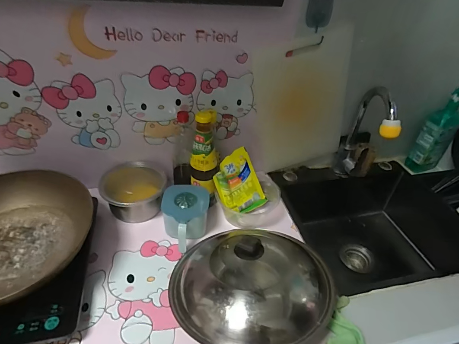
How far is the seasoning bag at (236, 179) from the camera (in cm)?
76.8
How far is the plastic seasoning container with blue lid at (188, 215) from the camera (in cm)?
71.5
